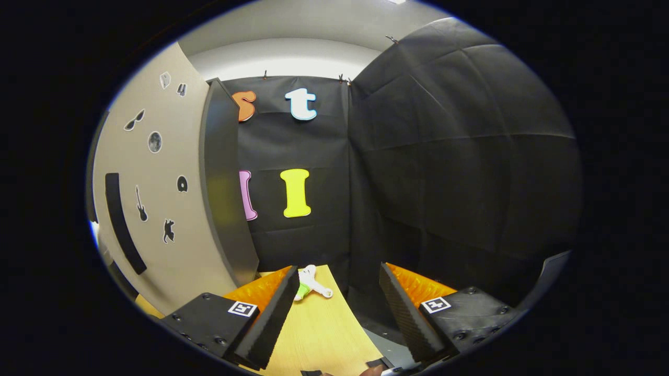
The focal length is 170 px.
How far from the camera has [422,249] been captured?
0.546 metres

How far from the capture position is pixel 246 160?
0.811 m

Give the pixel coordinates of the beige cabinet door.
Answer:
(167, 220)

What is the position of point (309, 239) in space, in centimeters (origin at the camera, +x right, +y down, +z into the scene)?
(-16.4, 34.0, 100.4)

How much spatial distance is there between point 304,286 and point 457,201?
632mm

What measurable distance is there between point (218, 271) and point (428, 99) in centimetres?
88.2

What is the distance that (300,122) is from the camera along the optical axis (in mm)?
903

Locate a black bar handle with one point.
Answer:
(123,224)

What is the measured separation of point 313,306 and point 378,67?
50.16 inches

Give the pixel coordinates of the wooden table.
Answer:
[319, 329]

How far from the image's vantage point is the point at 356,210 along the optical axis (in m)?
1.012

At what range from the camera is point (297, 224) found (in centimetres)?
96.6

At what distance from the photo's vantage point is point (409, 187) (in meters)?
0.598

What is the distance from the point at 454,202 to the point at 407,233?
0.269 meters

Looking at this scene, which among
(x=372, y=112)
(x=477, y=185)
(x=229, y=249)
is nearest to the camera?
(x=477, y=185)

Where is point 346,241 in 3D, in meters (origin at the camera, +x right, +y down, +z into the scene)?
(0.075, 0.389, 1.108)

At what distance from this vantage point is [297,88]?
2.843 feet

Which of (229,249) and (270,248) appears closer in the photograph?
(229,249)

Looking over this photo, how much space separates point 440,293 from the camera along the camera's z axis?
0.075 meters

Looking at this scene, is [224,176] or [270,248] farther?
[270,248]
